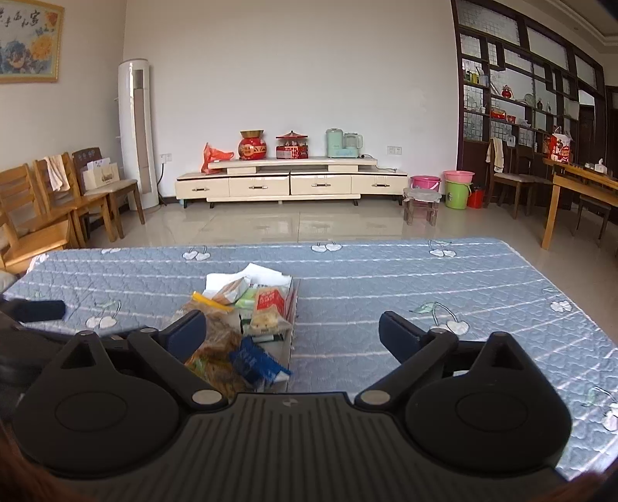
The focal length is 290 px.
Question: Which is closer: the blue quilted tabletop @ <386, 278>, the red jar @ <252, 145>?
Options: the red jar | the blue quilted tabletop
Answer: the blue quilted tabletop

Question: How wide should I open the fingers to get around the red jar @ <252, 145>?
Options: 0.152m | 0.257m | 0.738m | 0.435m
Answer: 0.257m

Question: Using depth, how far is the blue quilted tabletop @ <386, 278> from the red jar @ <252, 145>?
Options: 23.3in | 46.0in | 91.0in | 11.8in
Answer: 91.0in

